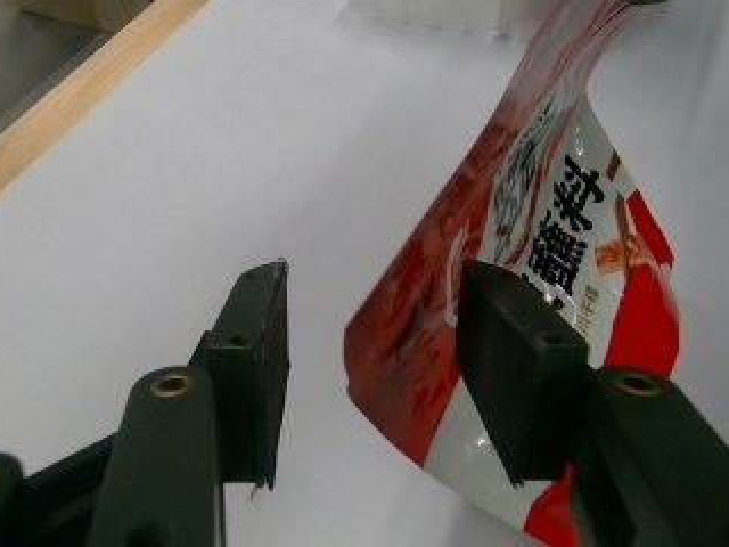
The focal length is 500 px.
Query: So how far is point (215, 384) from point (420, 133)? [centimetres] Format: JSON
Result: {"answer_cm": 28.7}
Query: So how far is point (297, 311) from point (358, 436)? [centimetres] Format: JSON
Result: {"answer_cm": 7.5}
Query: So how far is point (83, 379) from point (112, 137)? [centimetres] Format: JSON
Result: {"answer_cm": 19.2}
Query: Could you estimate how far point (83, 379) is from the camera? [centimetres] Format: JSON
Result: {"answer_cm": 25.4}
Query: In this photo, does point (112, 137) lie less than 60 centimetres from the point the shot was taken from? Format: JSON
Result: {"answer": true}
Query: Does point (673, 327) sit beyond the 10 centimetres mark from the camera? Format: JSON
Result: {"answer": true}
